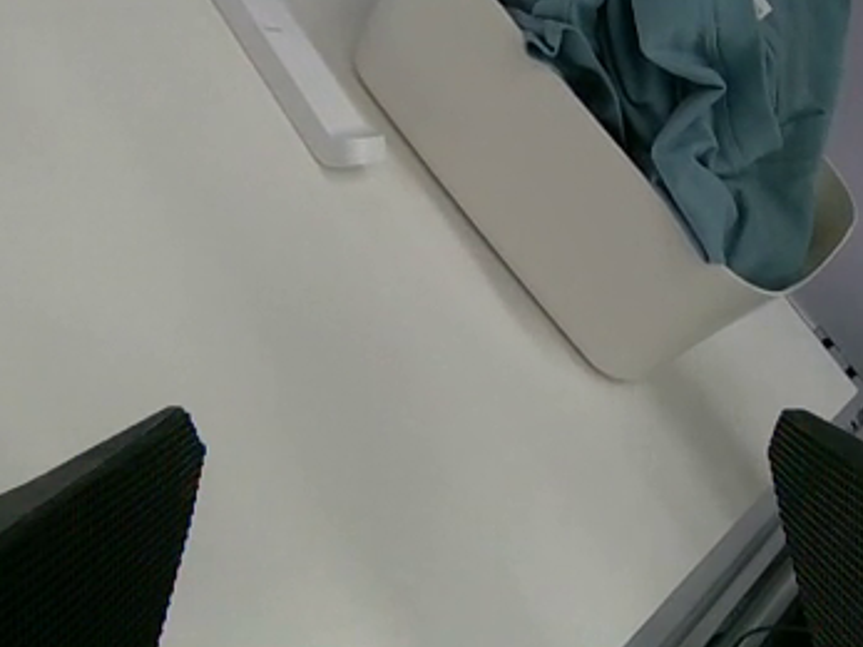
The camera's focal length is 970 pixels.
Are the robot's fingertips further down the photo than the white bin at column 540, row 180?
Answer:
Yes
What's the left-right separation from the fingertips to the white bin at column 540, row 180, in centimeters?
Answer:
2.2 cm to the right
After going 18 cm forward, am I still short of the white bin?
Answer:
Yes
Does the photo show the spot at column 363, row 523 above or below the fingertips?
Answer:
Below
